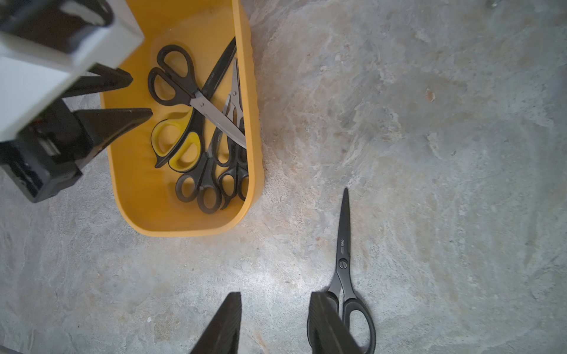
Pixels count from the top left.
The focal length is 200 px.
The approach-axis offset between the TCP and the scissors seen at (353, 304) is 8 centimeters.
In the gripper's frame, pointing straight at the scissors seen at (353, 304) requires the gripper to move down.
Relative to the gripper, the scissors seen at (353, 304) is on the right.
